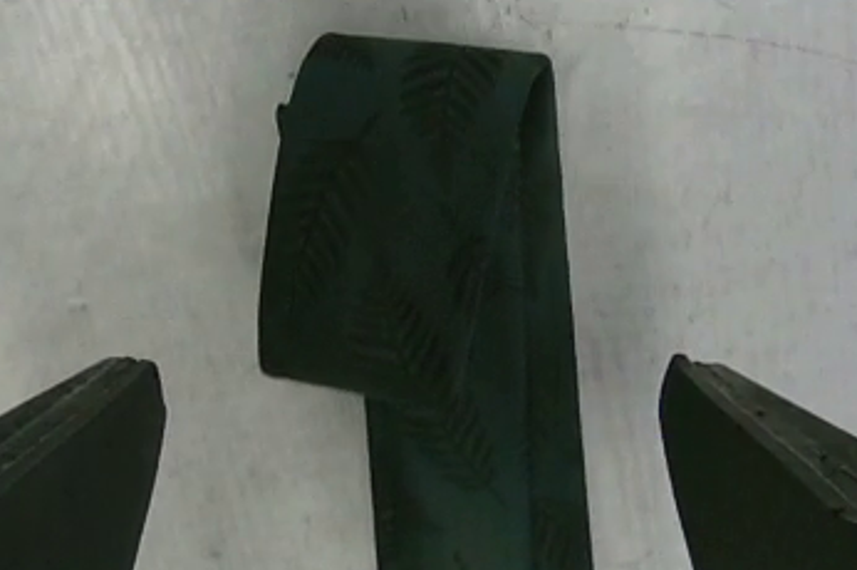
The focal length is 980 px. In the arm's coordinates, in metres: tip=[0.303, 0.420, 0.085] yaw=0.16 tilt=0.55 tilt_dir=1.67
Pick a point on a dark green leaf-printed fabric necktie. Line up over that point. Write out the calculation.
Dark green leaf-printed fabric necktie: at (412, 266)
Going straight down, the gripper lands at: (387, 284)
Offset right in the picture ≈ 0.004 m
Offset up in the picture ≈ 0.003 m
Picture right, in the arm's axes = (cos(yaw), sin(yaw)) = (cos(0.16), sin(0.16)) = (0.987, 0.159)
Picture up, in the arm's axes = (-sin(yaw), cos(yaw)) = (-0.159, 0.987)
Move = offset right × picture right + offset up × picture up = 0.004 × (0.987, 0.159) + 0.003 × (-0.159, 0.987) = (0.003, 0.004) m
New position = tip + move = (0.303, 0.420) + (0.003, 0.004) = (0.306, 0.424) m
Distance to move = √(0.003² + 0.004²) = 0.005 m
Lined up to begin with (within 0.02 m)? 0.005 < 0.02, so yes
